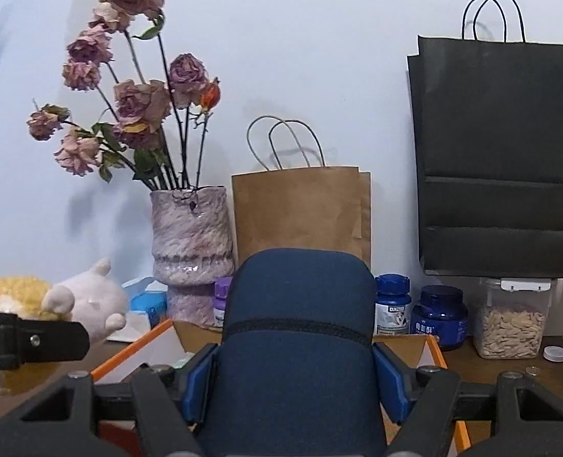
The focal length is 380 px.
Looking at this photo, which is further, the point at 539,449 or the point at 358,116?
the point at 358,116

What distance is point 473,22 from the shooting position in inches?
18.17

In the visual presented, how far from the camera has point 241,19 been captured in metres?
0.605

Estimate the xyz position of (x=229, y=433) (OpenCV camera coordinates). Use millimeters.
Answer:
(-15, 56, 94)

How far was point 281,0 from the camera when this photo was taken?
0.580m

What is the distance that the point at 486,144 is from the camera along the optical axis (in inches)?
16.72

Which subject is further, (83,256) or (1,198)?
(1,198)

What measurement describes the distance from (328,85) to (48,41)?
2.443 ft

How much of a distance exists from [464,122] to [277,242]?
1.026 ft

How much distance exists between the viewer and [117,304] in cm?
23.2

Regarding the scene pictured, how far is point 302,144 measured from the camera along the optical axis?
602 millimetres

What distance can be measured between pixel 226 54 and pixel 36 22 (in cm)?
65.0

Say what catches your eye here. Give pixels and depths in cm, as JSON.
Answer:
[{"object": "wooden table", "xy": [557, 379], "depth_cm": 36.6}, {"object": "orange-edged cardboard box", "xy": [436, 355], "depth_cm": 33.9}, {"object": "brown paper bag", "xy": [302, 209], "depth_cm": 54.1}, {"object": "dark blue cup", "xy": [300, 352], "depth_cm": 11.6}]

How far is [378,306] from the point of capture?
21.12 inches

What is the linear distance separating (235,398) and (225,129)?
583mm

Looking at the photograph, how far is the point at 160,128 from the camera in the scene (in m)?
0.493

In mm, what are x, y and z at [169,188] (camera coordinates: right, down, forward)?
(-166, -60, 548)

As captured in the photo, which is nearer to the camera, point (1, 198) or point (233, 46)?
point (233, 46)
